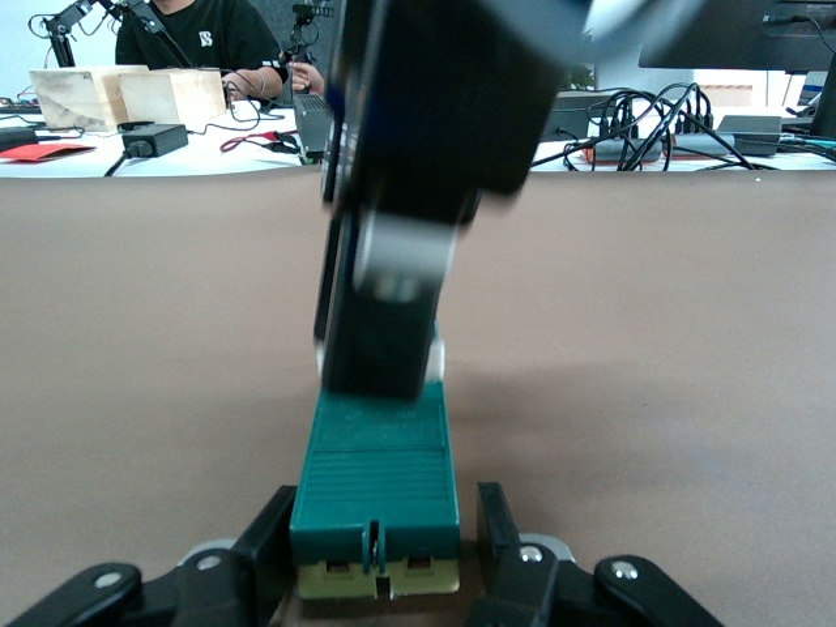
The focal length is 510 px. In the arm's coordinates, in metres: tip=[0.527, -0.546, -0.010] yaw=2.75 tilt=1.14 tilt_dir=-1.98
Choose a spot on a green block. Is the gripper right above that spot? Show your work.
Green block: pixel (376, 477)
Spot straight below the gripper: (390, 510)
Offset right in the picture ≈ -0.002 m
Offset up in the picture ≈ -0.016 m (as if seen from straight overhead; perspective puts the point's pixel above the landing spot)
Picture right, in the arm's axes = (cos(yaw), sin(yaw)) = (cos(2.75), sin(2.75)) = (-0.924, 0.382)
Picture up, in the arm's axes = (-sin(yaw), cos(yaw)) = (-0.382, -0.924)
Move = offset right × picture right + offset up × picture up = -0.002 × (-0.924, 0.382) + (-0.016) × (-0.382, -0.924) = (0.008, 0.014) m
Goal = tip + move = (0.527, -0.546) + (0.008, 0.014) = (0.535, -0.532) m
Length of the move = √(0.008² + 0.014²) = 0.016 m
Lined up (within 0.02 m)? 0.016 < 0.02, so yes
